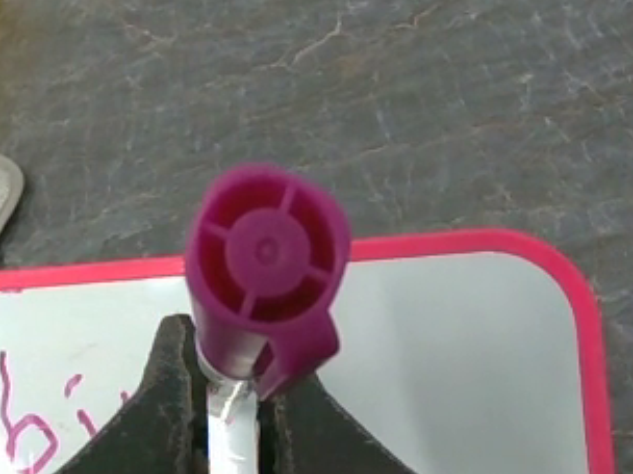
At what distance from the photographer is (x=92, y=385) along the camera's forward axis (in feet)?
0.735

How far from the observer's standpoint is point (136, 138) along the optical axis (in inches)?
19.68

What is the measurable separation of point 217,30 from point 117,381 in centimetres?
35.7

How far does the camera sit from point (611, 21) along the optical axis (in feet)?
1.483

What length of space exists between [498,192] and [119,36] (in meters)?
0.294

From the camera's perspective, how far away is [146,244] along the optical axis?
1.487 ft

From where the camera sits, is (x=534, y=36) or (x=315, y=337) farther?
(x=534, y=36)

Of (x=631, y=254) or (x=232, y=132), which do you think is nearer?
(x=631, y=254)

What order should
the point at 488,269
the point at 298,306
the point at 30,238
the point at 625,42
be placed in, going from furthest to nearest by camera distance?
the point at 30,238
the point at 625,42
the point at 488,269
the point at 298,306

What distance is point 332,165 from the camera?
0.449 metres

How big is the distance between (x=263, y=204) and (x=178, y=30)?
1.673ft

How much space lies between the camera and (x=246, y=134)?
18.79 inches

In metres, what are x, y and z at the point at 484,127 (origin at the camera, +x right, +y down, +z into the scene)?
(0.087, -0.057, 0.436)

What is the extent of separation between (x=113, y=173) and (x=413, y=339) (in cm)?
32.9

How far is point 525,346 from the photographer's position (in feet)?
0.647

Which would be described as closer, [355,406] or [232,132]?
[355,406]

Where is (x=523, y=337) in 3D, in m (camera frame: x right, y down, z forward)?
(0.049, 0.024, 0.197)

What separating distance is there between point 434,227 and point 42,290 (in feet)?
0.754

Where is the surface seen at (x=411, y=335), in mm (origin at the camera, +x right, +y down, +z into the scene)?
(23, 24, 202)

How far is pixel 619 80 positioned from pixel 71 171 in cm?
31.8

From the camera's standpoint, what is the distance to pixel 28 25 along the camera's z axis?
0.593 m

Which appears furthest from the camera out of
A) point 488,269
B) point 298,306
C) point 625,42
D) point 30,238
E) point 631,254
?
point 30,238

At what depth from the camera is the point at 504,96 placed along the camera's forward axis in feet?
1.455
